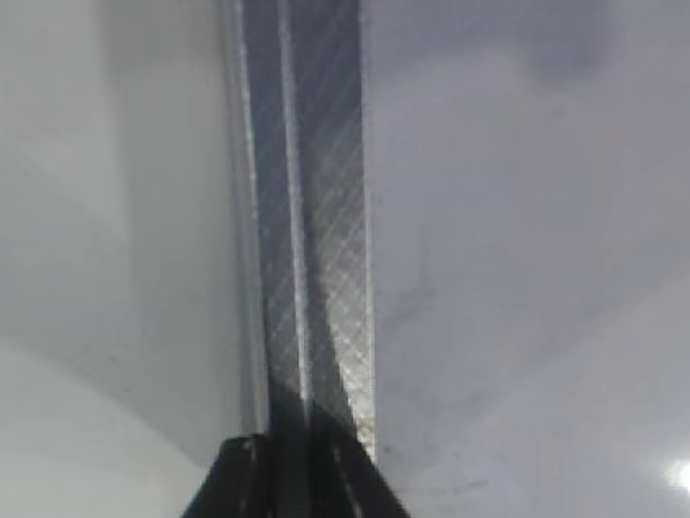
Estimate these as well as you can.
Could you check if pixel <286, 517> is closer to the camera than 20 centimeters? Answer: yes
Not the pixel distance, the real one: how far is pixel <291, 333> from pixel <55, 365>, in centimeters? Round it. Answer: around 4 centimeters
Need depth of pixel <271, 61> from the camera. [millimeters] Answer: around 108 millimeters
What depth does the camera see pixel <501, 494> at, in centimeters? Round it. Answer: around 13 centimeters
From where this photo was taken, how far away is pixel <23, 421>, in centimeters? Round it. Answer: around 13 centimeters
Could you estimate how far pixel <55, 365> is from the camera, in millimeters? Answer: around 126 millimeters
